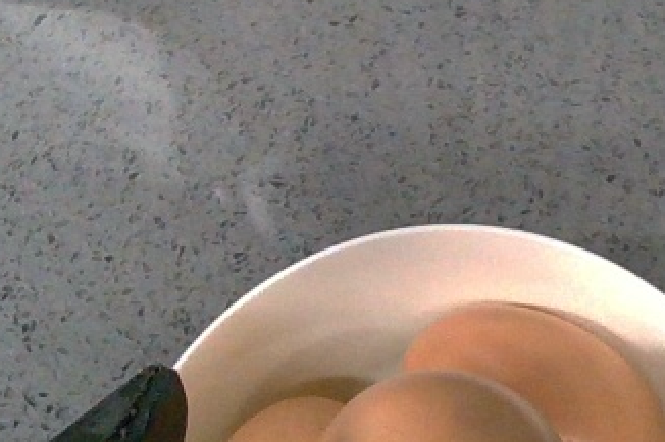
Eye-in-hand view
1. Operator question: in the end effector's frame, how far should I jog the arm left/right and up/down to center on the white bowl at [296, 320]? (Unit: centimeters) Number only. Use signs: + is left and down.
(+3.5, +3.0)
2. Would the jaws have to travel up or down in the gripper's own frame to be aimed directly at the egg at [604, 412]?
down
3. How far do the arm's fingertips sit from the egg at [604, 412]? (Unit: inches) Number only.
2.1
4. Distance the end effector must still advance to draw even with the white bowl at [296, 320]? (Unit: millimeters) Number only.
52
